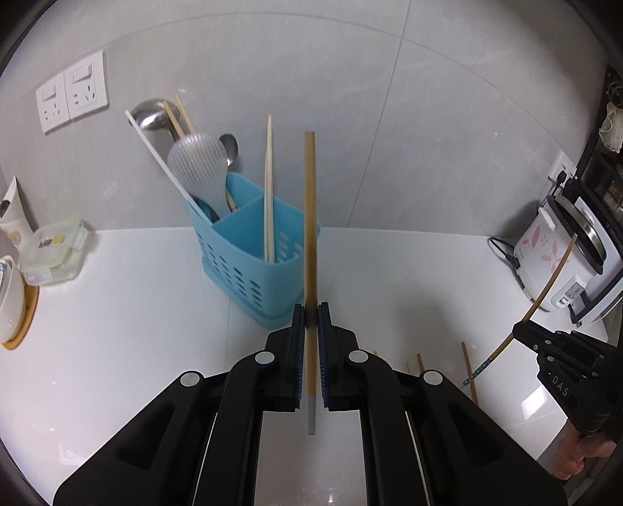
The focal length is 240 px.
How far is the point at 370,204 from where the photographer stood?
15.96 inches

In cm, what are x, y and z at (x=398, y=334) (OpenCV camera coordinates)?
(12.9, 11.3, 31.5)

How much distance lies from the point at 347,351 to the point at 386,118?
0.317 m

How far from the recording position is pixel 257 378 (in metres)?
0.068

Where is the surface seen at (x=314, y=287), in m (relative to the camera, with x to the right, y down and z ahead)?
(0.003, 0.017, 0.132)

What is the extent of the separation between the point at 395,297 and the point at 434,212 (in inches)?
8.19

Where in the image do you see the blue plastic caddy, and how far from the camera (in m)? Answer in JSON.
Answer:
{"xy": [249, 269], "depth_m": 0.222}

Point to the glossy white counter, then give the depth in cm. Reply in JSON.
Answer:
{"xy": [117, 350], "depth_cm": 23.0}

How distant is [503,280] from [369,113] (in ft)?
1.544

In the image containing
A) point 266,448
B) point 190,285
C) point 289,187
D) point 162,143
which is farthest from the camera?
point 289,187

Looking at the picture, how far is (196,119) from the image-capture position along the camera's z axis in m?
0.254

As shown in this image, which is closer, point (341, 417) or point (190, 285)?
point (341, 417)

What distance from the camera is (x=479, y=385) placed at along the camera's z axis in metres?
0.262

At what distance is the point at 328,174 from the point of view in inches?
13.82

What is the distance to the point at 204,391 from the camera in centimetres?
6.4

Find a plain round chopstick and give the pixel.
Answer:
[310, 218]

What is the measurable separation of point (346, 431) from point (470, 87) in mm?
501

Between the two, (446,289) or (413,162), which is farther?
(446,289)

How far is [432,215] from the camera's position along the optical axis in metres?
0.439

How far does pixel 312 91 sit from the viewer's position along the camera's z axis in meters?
0.250
